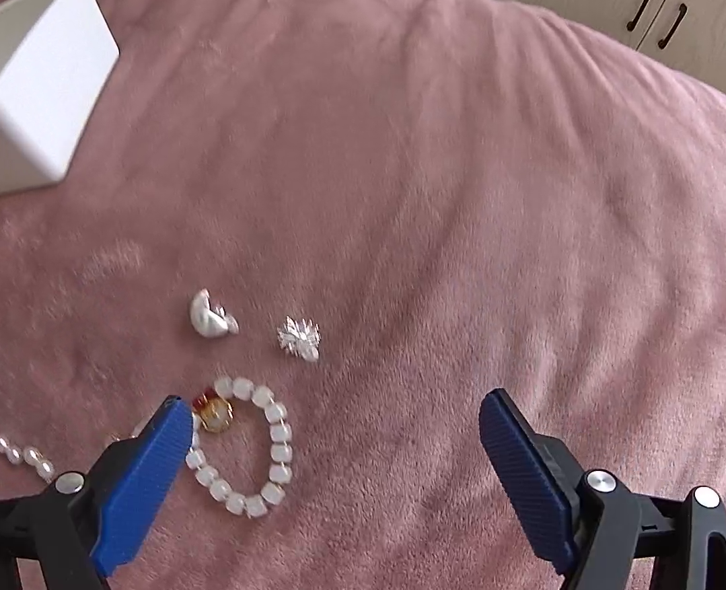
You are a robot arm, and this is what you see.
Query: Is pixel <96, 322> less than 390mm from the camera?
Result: yes
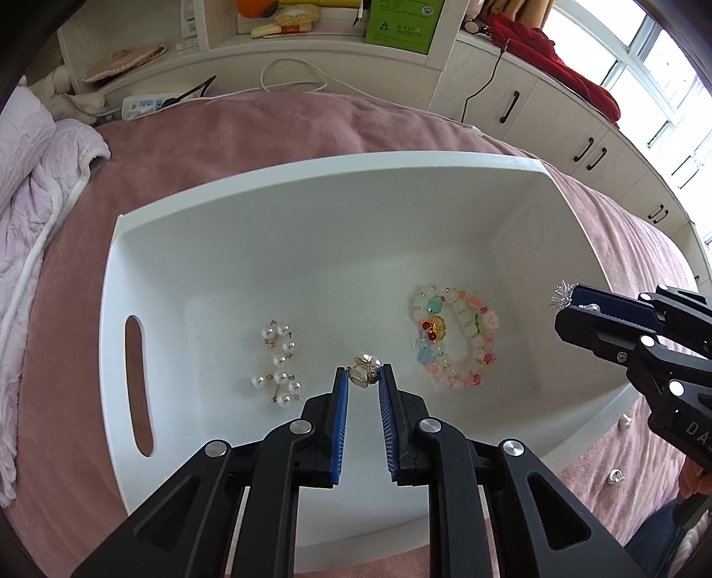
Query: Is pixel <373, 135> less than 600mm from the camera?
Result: yes
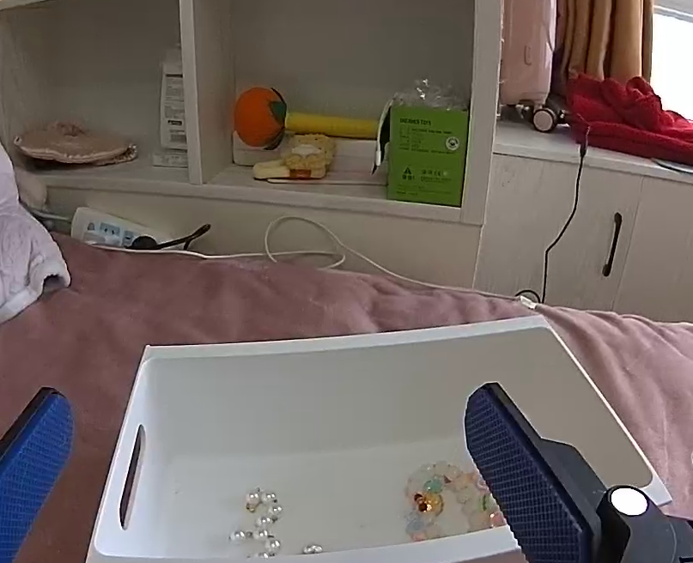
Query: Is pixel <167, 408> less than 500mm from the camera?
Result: yes
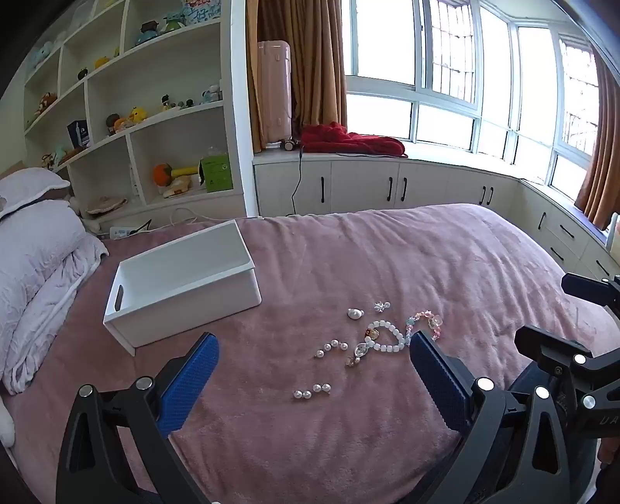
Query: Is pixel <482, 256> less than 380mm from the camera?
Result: no
